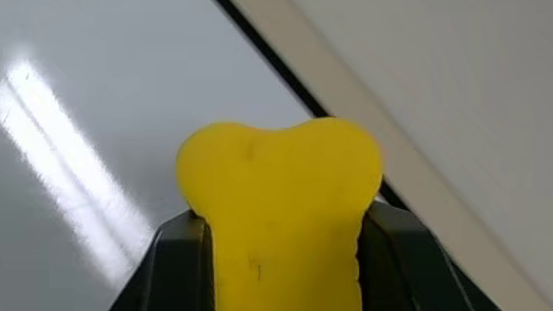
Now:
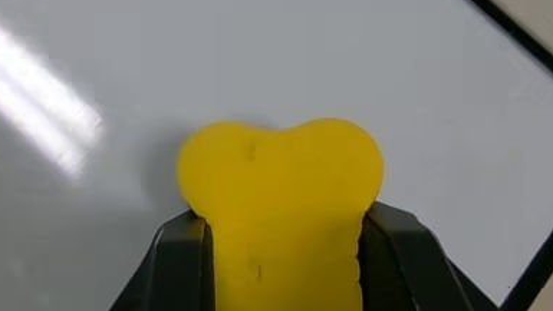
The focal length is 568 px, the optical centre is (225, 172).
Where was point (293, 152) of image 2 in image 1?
moved
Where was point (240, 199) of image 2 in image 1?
moved
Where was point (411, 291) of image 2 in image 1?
on the gripper
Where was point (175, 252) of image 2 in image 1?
on the gripper
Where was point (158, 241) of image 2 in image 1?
on the gripper
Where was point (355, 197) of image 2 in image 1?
moved
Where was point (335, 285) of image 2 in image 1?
moved
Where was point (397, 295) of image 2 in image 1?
on the gripper
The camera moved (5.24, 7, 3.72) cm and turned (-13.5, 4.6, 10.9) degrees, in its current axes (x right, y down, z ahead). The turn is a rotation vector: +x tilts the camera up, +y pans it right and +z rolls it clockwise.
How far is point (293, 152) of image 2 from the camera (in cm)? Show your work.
Same point in image 1: it moved, so can't triangulate
Depth by eye ≈ 9.8 cm
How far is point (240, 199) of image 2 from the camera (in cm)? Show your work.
Same point in image 1: it moved, so can't triangulate
Depth by eye ≈ 9.6 cm
